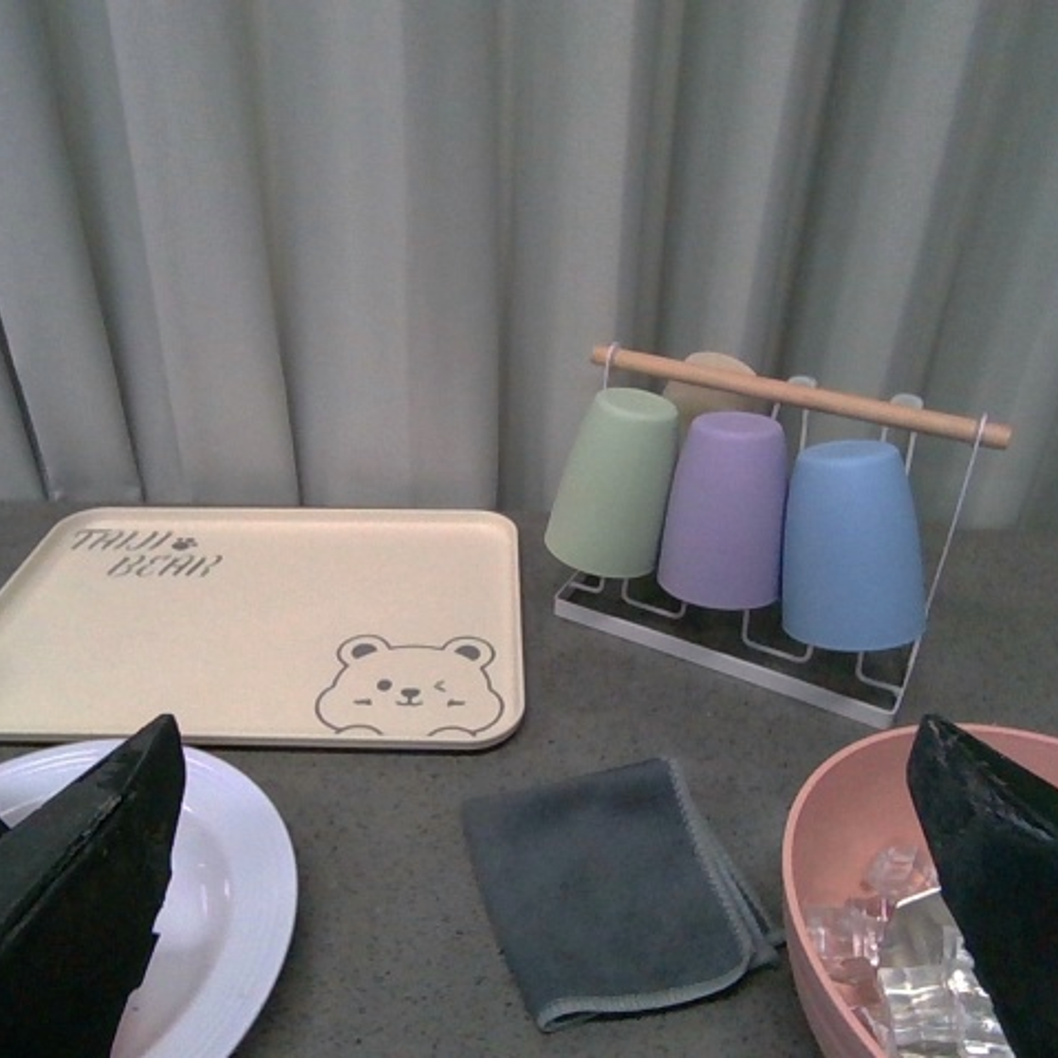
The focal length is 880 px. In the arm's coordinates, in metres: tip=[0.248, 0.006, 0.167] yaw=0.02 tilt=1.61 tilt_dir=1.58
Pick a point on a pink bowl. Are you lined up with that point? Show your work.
Pink bowl: pixel (838, 834)
Going straight down, the gripper lands: below the image
Offset right in the image ≈ 0.156 m
Offset up in the image ≈ 0.203 m
Image right, in the arm's axes = (cos(yaw), sin(yaw)) = (cos(0.02), sin(0.02)) = (1.000, 0.020)
Image up, in the arm's axes = (-sin(yaw), cos(yaw)) = (-0.020, 1.000)
Move = offset right · image right + offset up · image up = 0.156 · (1.000, 0.020) + 0.203 · (-0.020, 1.000) = (0.152, 0.206) m
Goal = tip + move = (0.248, 0.006) + (0.152, 0.206) = (0.400, 0.212) m
Distance to move = √(0.152² + 0.206²) = 0.256 m
Lined up (within 0.02 m)? 0.256 ≥ 0.02, so no
